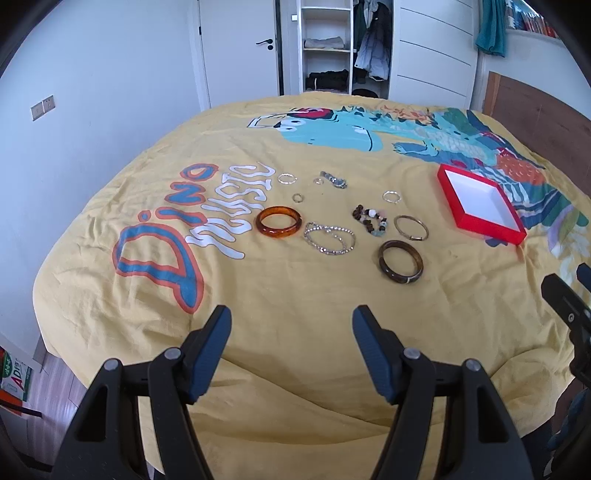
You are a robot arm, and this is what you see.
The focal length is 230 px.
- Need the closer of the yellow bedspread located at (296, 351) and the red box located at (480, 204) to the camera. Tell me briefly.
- That's the yellow bedspread.
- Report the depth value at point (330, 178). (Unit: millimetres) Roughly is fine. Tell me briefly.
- Depth: 465 millimeters.
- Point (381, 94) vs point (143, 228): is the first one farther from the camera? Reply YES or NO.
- YES
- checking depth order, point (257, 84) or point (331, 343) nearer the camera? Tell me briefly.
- Closer: point (331, 343)
